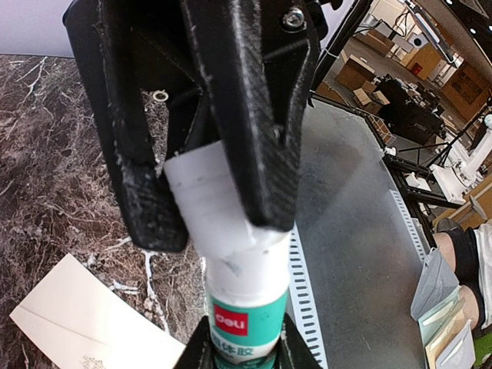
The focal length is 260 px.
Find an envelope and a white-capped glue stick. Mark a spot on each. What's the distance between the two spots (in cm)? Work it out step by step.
Envelope: pixel (78, 322), depth ~ 21.9 cm
White-capped glue stick: pixel (247, 255), depth ~ 5.2 cm
Offset in the image plane ~ 21.7 cm
Depth offset = 21.9 - 5.2 = 16.7 cm
Total distance = sqrt(offset in the image plane**2 + depth offset**2) = sqrt(21.7**2 + 16.7**2) = 27.4 cm
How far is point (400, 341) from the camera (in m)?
0.338
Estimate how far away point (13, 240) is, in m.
0.236
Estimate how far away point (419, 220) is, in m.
0.582
